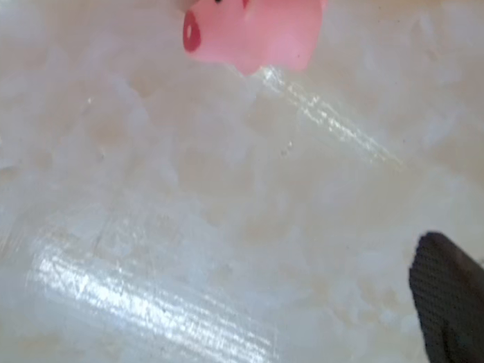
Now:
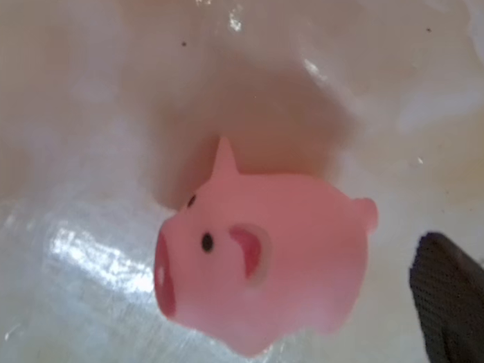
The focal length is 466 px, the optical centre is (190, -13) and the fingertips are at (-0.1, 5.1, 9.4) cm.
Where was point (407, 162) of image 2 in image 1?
out of view
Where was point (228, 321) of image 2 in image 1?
[232, 46]
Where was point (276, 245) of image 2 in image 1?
out of view
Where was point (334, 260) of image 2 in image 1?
[297, 11]
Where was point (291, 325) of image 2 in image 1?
[273, 51]
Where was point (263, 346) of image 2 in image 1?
[255, 67]
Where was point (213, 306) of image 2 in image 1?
[223, 35]
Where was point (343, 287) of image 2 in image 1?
[308, 29]
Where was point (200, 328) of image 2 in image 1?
[213, 53]
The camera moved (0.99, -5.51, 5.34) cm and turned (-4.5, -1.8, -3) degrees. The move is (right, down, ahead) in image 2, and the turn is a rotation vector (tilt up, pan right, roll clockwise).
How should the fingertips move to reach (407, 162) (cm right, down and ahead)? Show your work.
In image 1: out of view, so can't triangulate
Depth ≈ 12.2 cm
Right of the camera ≈ 5.7 cm
Down from the camera ≈ 4.3 cm
Offset = (right, down, depth) - fingertips = (5.7, 4.3, 12.2) - (-0.1, 5.1, 9.4) = (5.8, -0.8, 2.8) cm
Between the fingers? no
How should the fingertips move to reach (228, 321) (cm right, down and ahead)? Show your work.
In image 1: (232, 46)
Lens distortion: small
Corrected for the turn = (232, 46) rotated by (4.5, 1.8, 3) degrees = (244, 12)
Parallax in y = 12 - 321 = -309 px
Pixels from centre = 12 - (-13) = 25 px
Depth = (focal length * move down - pixels from centre * move ahead) / parallax = (466 * (-5.51) - 25 * 5.34) / (-309) = (-2567.66 - 133.5) / (-309) = -2701.16 / (-309) = 8.7 cm
Right of the camera ≈ 0.7 cm
Down from the camera ≈ 5.9 cm
Offset = (right, down, depth) - fingertips = (0.7, 5.9, 8.7) - (-0.1, 5.1, 9.4) = (0.8, 0.8, -0.7) cm
Between the fingers? yes
